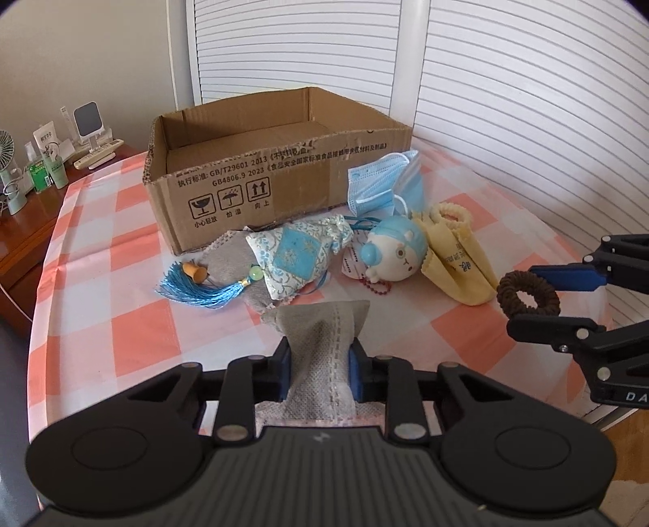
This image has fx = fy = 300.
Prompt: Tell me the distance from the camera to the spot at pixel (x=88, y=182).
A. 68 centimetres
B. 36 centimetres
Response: B. 36 centimetres

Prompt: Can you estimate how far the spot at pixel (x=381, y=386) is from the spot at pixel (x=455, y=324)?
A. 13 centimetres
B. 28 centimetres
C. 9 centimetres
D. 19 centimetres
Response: A. 13 centimetres

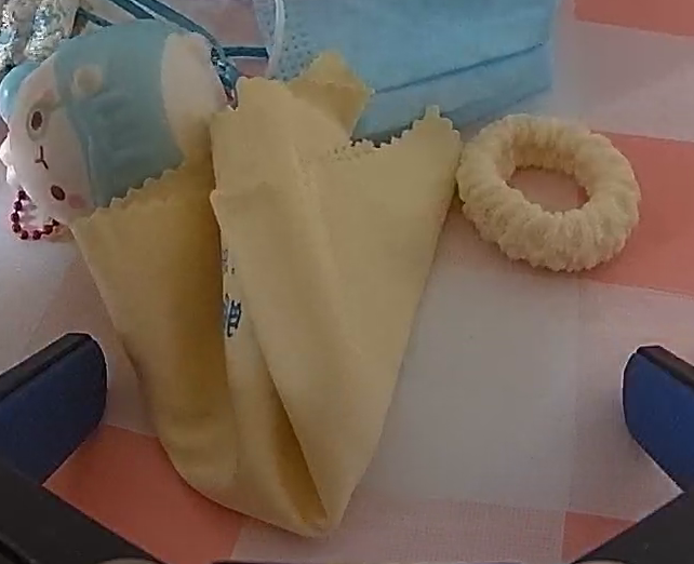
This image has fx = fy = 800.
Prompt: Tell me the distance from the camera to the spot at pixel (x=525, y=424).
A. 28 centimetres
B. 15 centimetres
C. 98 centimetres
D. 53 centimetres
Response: B. 15 centimetres

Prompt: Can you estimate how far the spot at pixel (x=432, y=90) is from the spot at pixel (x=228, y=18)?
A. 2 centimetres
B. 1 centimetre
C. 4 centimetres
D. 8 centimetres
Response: D. 8 centimetres

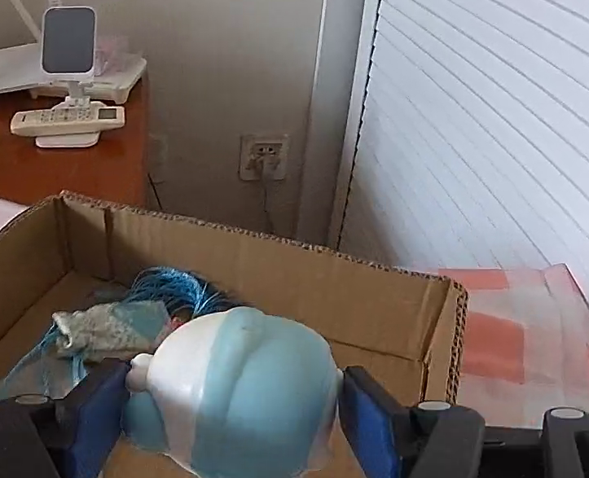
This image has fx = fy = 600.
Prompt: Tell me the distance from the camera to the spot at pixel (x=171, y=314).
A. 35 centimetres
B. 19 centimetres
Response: A. 35 centimetres

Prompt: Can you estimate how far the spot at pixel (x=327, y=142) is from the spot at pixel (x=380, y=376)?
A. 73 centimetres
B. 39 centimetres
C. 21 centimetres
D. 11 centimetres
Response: A. 73 centimetres

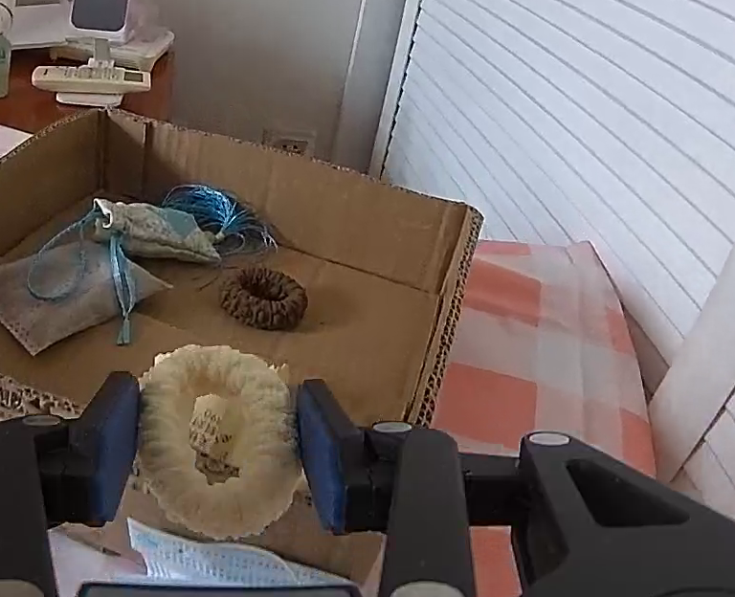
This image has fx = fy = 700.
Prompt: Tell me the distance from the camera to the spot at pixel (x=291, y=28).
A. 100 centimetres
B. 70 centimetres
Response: A. 100 centimetres

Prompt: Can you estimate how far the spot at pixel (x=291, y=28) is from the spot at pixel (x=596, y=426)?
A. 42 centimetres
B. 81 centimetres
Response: B. 81 centimetres

